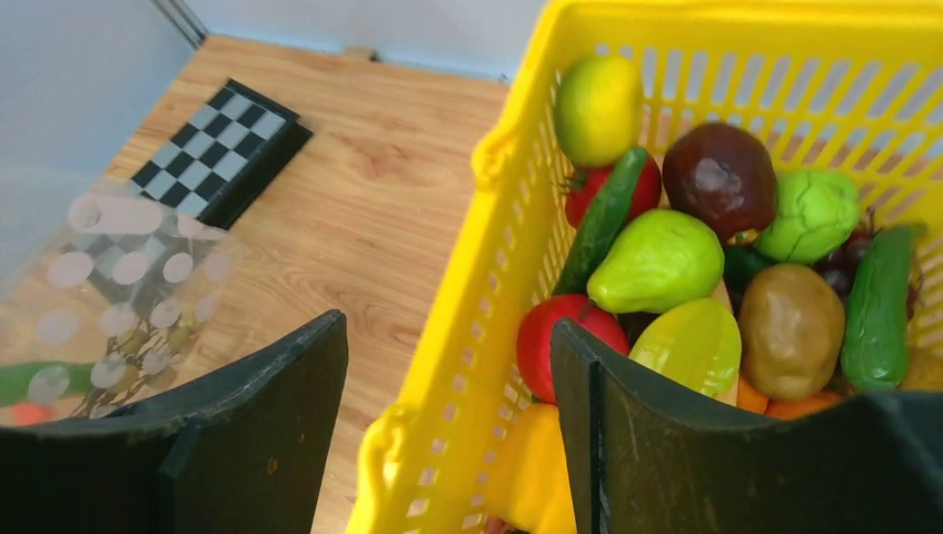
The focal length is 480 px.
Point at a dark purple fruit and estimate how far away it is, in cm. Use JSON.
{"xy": [724, 167], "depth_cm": 31.0}
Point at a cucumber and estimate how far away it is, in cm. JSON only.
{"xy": [606, 217], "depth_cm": 32.9}
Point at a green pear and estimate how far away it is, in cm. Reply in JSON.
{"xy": [659, 261], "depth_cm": 29.9}
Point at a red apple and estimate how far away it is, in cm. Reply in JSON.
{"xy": [538, 343], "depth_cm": 31.3}
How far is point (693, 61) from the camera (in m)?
0.31
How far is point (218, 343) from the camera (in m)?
0.54
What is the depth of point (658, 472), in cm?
6.3
